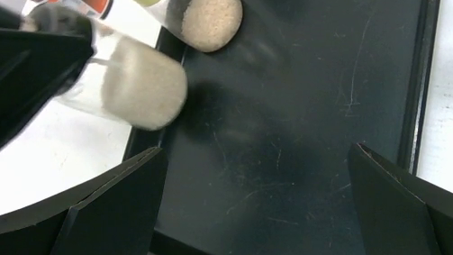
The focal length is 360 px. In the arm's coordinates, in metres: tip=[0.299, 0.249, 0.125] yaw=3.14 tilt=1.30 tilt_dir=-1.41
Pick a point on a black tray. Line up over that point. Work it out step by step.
Black tray: at (323, 70)
Going straight down, the gripper lands at: (342, 186)
Gap right in the image ~ -0.005 m
Gap up in the image ~ 0.084 m
Image right, in the arm's axes = (cos(yaw), sin(yaw)) = (cos(3.14), sin(3.14)) = (-1.000, 0.002)
Image up, in the arm's axes = (-sin(yaw), cos(yaw)) = (-0.002, -1.000)
Move = gap right * image right + gap up * image up = -0.005 * (-1.000, 0.002) + 0.084 * (-0.002, -1.000) = (0.005, -0.084) m
Goal = tip + move = (0.299, 0.249) + (0.005, -0.084) = (0.304, 0.165) m
Length of the move = sqrt(0.005**2 + (-0.084)**2) = 0.084 m
Lined up already (within 0.02 m)? 0.084 >= 0.02, so no
